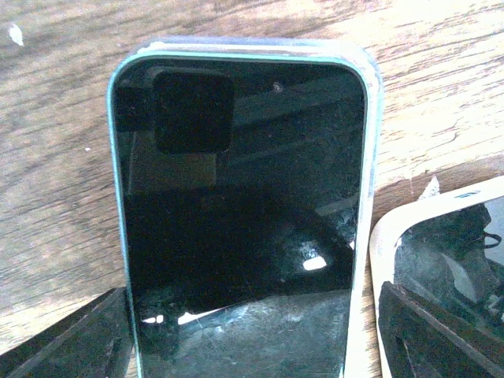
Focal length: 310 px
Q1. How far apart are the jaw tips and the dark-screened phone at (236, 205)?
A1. 33 mm

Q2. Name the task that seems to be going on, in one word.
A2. Grasping

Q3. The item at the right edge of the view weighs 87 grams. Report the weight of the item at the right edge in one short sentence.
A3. The item at the right edge weighs 87 grams.

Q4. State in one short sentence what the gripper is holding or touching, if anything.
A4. The gripper's dark fingers are on either side of a glossy black slab with a pale rim, but it isn't clear whether they are touching it.

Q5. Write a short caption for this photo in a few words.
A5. Glossy black device on wood

